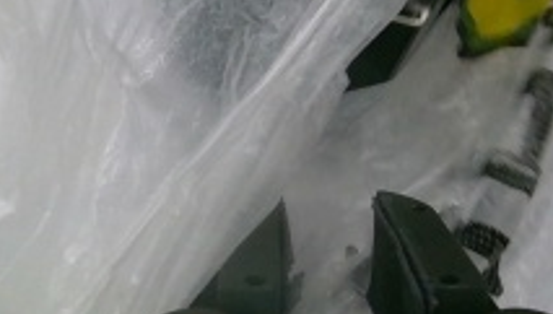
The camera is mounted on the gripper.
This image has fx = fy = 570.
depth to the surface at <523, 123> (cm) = 14.4
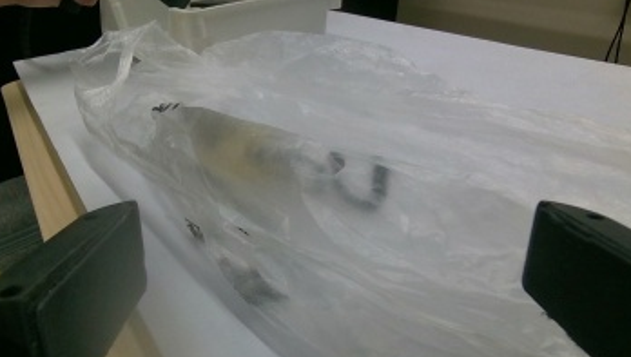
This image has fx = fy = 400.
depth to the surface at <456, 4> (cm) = 156.5
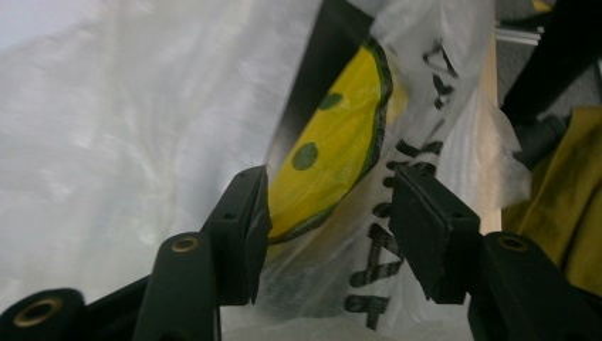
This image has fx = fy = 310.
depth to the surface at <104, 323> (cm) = 6.1
